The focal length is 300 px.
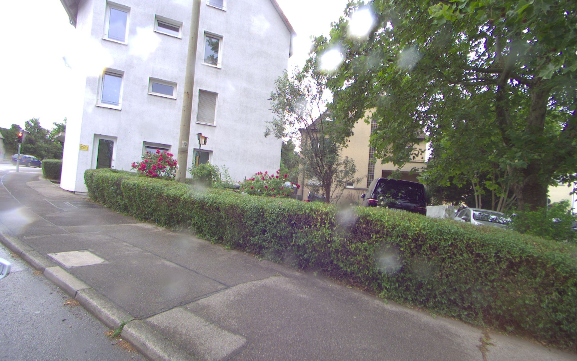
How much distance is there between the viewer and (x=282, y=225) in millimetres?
4894

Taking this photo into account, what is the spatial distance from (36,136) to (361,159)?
2788 inches

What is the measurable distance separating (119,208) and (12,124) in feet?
228

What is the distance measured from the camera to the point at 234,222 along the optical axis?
18.1ft

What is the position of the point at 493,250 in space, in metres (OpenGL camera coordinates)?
(2.19, -0.64, -3.18)

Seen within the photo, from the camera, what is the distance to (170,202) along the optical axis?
6778mm

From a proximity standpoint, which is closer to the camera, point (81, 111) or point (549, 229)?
point (549, 229)

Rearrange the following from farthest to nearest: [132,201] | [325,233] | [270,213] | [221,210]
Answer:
[132,201], [221,210], [270,213], [325,233]

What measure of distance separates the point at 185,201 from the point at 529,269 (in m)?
5.74

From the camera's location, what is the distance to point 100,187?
935 centimetres

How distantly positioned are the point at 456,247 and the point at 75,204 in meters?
10.5

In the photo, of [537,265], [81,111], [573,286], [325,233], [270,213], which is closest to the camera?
[573,286]

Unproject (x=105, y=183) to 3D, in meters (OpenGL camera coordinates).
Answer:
(-5.60, 0.16, -9.03)

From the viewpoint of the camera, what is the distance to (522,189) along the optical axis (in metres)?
7.82

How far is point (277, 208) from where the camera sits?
193 inches

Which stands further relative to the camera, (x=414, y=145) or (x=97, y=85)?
(x=97, y=85)

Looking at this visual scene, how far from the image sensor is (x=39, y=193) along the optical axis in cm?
1115

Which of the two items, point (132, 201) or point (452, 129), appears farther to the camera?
point (132, 201)

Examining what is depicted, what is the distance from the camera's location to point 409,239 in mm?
3700

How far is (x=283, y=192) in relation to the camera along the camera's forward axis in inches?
298

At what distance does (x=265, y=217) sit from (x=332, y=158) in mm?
2474

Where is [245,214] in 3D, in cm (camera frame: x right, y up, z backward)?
(-79, -45, -527)

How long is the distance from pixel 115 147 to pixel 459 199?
74.8 feet
